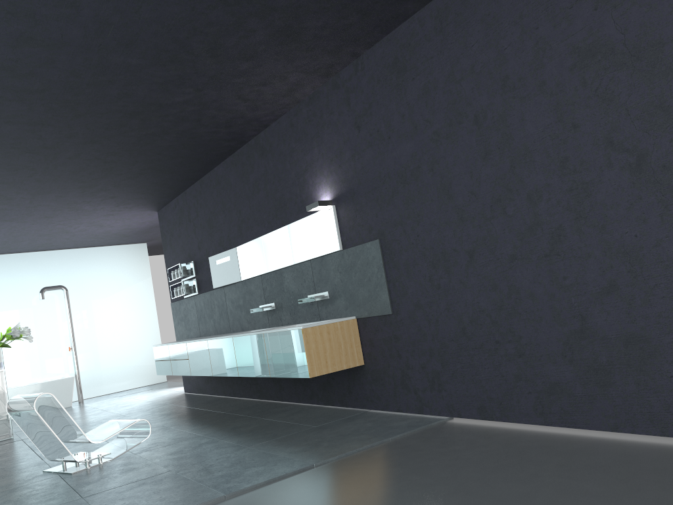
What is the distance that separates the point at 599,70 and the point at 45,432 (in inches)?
236

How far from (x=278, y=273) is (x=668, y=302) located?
5.19 metres

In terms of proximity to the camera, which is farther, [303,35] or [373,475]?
[303,35]

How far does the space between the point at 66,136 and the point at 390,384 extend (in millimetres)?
4824

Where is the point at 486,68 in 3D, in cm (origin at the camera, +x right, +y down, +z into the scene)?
(124, -163, 481)

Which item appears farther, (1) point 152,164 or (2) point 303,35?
(1) point 152,164

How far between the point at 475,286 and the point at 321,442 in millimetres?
2042

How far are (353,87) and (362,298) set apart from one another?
2.30m

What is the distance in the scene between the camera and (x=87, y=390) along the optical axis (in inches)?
569

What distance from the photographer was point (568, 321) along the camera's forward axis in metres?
4.42

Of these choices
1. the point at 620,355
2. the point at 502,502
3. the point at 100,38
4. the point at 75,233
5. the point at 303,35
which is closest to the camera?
the point at 502,502

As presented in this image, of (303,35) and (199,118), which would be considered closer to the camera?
(303,35)

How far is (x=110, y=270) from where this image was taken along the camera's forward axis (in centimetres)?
1518

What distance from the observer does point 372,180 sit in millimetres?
6181

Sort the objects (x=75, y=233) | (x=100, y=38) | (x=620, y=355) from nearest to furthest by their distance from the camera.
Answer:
(x=620, y=355)
(x=100, y=38)
(x=75, y=233)

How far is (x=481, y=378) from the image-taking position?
520 cm

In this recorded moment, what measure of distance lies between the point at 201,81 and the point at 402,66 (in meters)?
2.11

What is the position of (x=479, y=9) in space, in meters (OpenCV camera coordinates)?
(1.18, -2.11, 4.81)

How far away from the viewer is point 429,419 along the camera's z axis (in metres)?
5.66

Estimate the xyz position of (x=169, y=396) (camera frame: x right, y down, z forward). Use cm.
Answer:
(-338, 265, 1181)

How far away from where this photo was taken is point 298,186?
24.4 feet

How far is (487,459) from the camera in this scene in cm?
416

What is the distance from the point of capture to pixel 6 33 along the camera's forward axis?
459 centimetres
